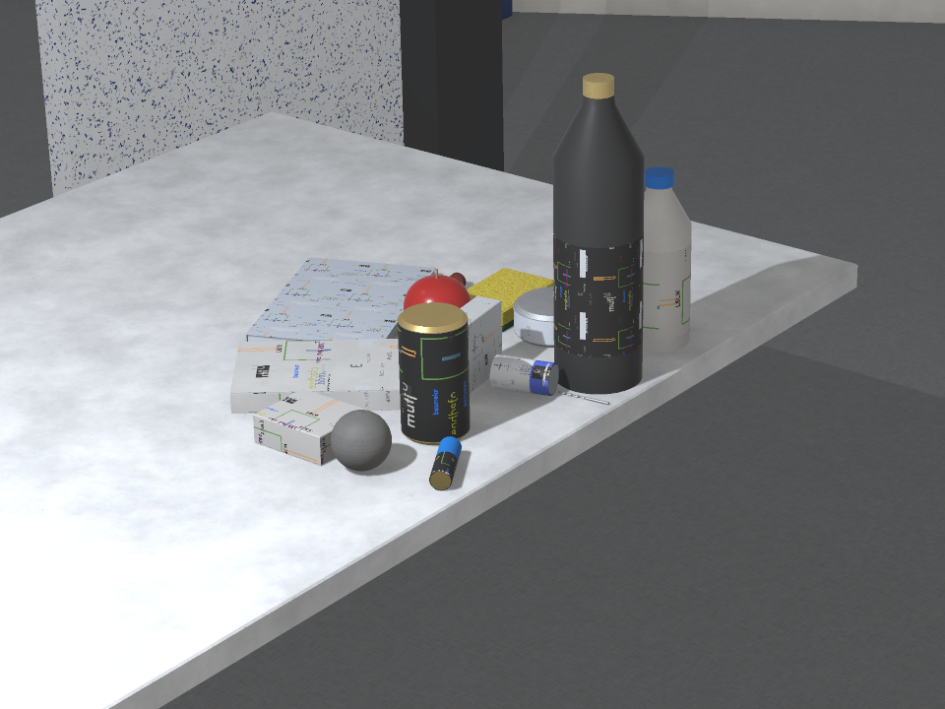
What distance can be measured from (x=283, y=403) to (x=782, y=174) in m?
2.583

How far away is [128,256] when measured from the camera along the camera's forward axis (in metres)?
2.899

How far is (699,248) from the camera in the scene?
9.476 ft

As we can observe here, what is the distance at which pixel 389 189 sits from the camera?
121.09 inches

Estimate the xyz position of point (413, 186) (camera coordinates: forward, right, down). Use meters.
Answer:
(3.083, -0.070, -0.199)

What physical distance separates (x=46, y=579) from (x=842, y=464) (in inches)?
71.65

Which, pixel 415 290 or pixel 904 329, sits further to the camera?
pixel 904 329

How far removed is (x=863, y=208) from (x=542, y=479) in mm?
1225

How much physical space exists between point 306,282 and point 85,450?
418 millimetres

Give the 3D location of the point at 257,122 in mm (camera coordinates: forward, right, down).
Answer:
(3303, -274, -295)

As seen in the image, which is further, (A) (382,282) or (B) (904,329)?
(B) (904,329)

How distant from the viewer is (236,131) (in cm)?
327.4

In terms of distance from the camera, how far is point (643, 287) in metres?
2.542

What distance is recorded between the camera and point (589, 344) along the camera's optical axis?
252.7 centimetres

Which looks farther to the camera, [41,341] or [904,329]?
[904,329]

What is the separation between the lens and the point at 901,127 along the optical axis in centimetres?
513.9

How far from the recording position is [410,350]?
241.5cm
